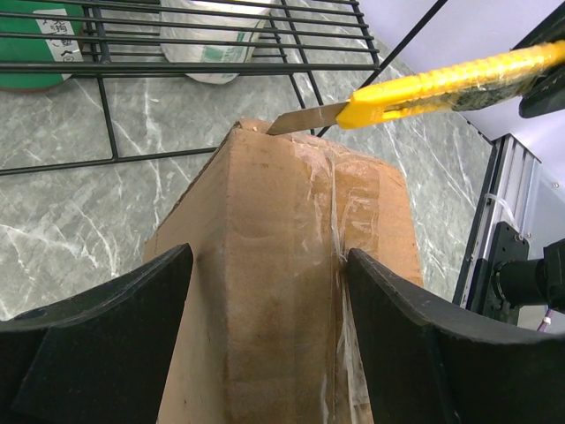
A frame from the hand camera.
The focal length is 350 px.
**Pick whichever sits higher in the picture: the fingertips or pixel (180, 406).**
The fingertips

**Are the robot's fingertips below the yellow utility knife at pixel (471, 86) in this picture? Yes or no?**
Yes

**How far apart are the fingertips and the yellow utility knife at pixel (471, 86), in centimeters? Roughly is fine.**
~10 centimeters

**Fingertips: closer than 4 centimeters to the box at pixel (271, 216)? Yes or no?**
Yes

